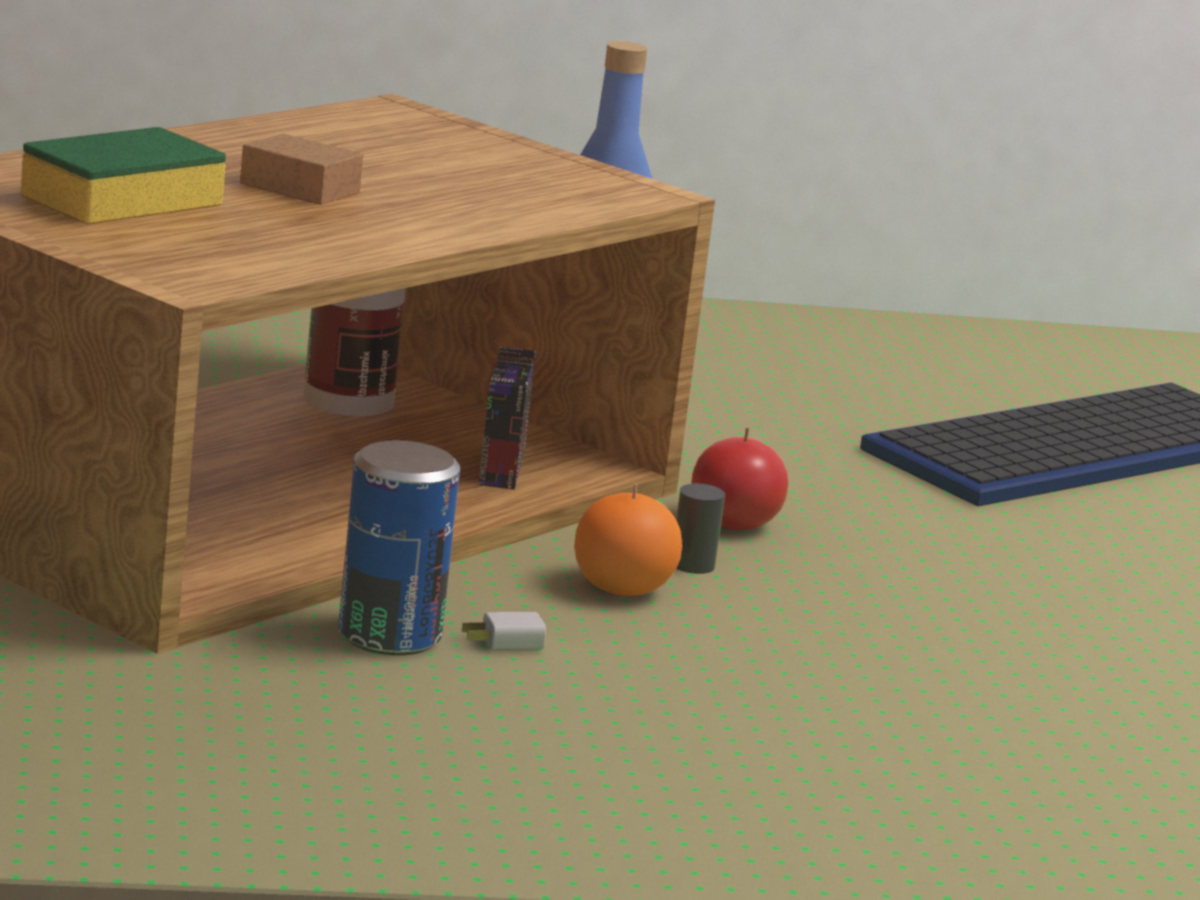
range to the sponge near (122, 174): 2.04 m
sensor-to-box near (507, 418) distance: 2.25 m
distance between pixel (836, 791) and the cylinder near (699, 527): 0.33 m
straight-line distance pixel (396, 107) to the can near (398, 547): 0.54 m
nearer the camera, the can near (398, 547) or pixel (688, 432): The can near (398, 547)
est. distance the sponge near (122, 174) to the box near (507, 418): 0.35 m
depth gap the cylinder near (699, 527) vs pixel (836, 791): 0.29 m
